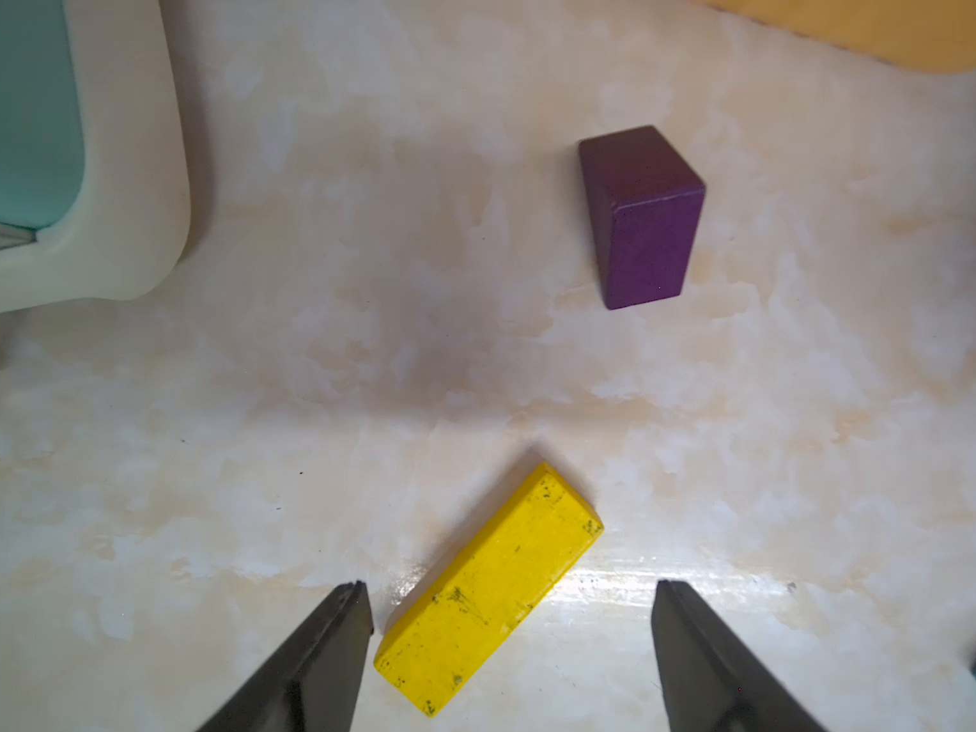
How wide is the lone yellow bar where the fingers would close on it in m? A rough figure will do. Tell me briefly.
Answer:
Edge to edge, the lone yellow bar spans 0.03 m.
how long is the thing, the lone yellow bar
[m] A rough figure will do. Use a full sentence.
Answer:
The estimated length of the lone yellow bar is 0.09 m.
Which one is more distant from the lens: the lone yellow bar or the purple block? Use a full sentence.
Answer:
Of the lone yellow bar and the purple block, the one sitting further away is the lone yellow bar.
